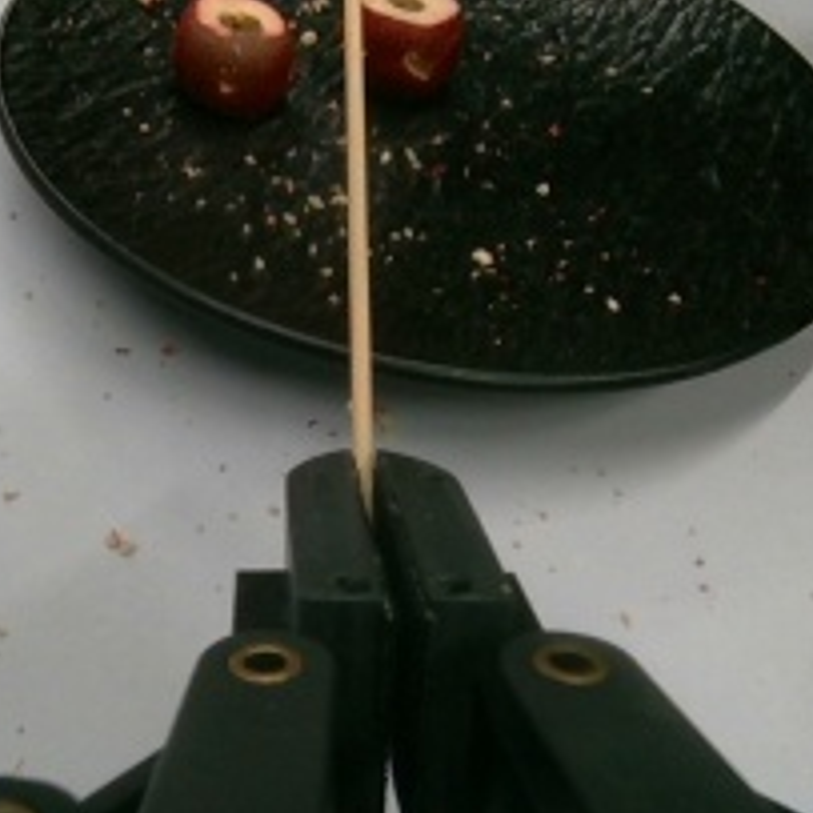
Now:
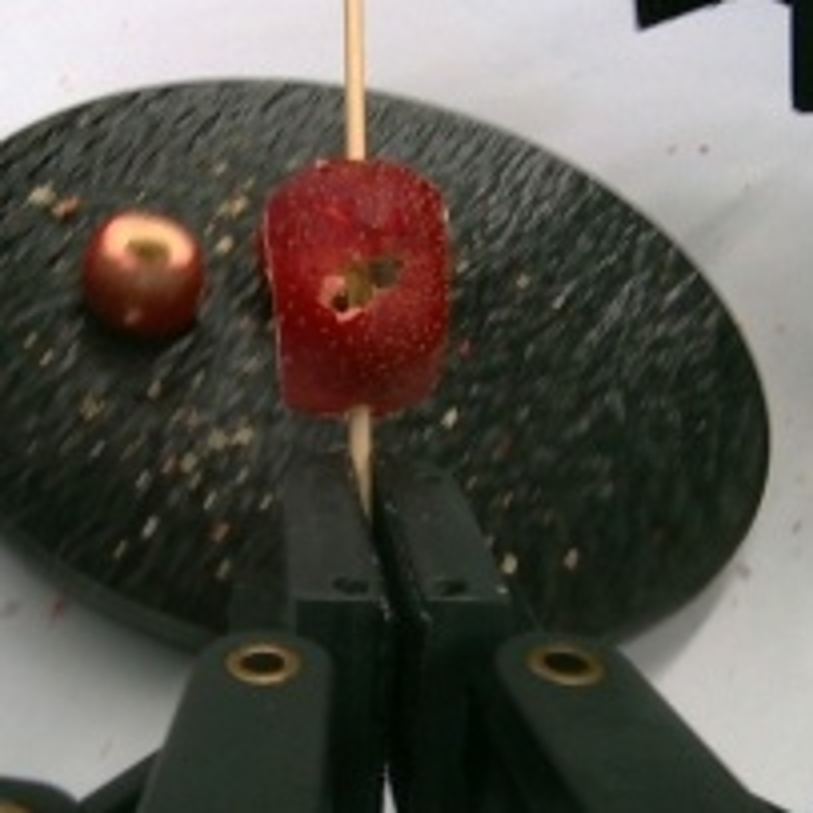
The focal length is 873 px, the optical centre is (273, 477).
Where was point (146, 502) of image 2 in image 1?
[252, 246]
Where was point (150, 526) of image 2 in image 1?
[258, 264]
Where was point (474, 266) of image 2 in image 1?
[559, 59]
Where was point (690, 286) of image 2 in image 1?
[787, 67]
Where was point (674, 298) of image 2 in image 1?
[770, 80]
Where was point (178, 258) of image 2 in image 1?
[270, 30]
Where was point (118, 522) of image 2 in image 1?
[227, 259]
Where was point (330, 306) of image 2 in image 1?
moved
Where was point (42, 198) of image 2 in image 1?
out of view
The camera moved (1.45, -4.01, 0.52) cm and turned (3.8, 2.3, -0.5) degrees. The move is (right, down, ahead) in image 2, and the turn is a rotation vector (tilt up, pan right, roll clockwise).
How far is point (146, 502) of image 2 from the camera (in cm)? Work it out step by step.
Same point in image 1: (252, 246)
Lens distortion: small
Without the rotation = (252, 246) rotated by (-3.8, -2.3, 0.5) degrees = (219, 306)
Parallax in y = 306 − 502 = -196 px
Pixels from centre = 306 − 477 = -171 px
Depth = (focal length × move down − pixels from centre × move ahead) / parallax = (873 × (-4.01) − (-171) × 0.52) / (-196) = (-3500.73 − (-88.92)) / (-196) = -3411.81 / (-196) = 17.4 cm
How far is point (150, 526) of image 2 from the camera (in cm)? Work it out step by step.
Same point in image 1: (258, 264)
Lens distortion: small
Without the rotation = (258, 264) rotated by (-3.8, -2.3, 0.5) degrees = (225, 324)
Parallax in y = 324 − 526 = -202 px
Pixels from centre = 324 − 477 = -153 px
Depth = (focal length × move down − pixels from centre × move ahead) / parallax = (873 × (-4.01) − (-153) × 0.52) / (-202) = (-3500.73 − (-79.56)) / (-202) = -3421.17 / (-202) = 16.9 cm
